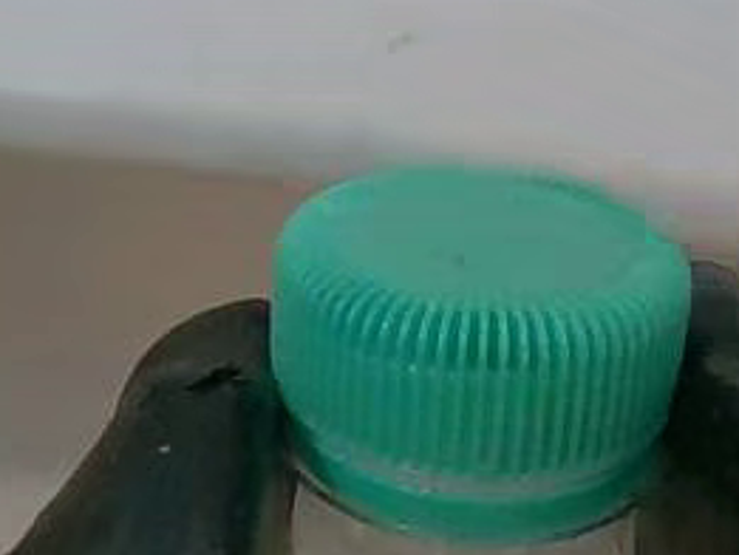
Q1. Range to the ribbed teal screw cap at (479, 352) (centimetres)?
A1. around 7.1cm

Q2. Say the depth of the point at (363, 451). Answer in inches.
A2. around 3.0in

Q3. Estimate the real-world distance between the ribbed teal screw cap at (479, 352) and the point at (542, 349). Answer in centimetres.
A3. around 0.4cm

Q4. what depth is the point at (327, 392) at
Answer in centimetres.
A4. around 7.6cm

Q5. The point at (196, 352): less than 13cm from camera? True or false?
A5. true

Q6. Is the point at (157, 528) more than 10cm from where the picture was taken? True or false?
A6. false

